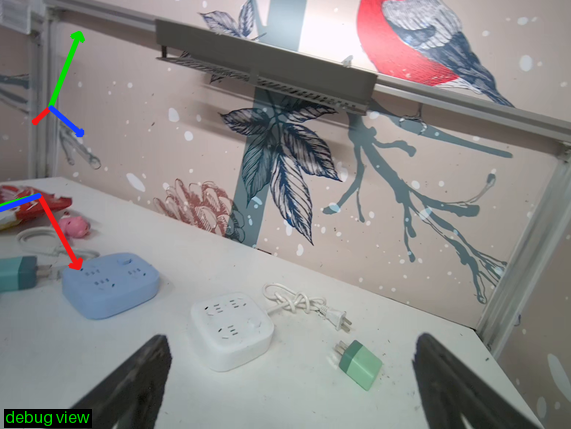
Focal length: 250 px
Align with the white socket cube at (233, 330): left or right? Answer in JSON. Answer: {"value": "left"}
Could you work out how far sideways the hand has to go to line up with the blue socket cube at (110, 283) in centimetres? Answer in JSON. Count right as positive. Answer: {"right_cm": -24.1}
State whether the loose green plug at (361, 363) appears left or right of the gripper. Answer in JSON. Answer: {"value": "right"}
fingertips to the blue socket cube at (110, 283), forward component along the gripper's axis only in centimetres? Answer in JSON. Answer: {"value_cm": 19.2}
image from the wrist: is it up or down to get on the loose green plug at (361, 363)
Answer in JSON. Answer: {"value": "down"}
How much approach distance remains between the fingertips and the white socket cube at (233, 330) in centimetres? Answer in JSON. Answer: {"value_cm": 15.6}
